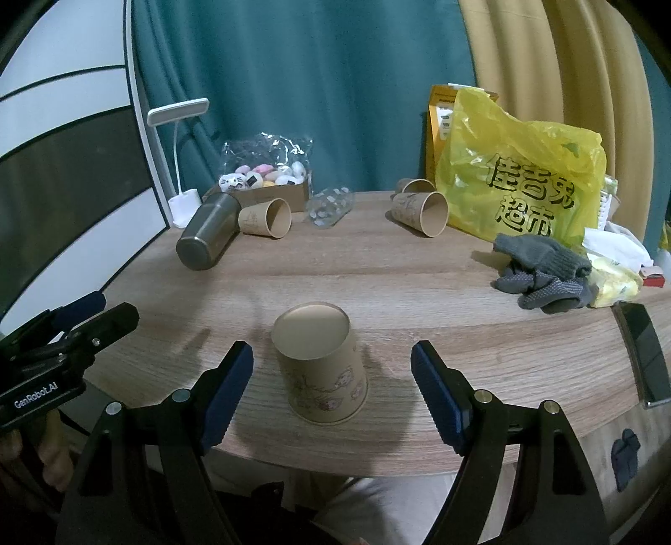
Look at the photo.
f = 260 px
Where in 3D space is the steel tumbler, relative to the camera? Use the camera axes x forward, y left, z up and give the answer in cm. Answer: (37.7, 20.0, 5.8)
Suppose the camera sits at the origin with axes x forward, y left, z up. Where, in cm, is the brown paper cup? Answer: (14.9, 0.7, -5.8)
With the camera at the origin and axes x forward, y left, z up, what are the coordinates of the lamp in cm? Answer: (58.7, 39.3, 17.3)
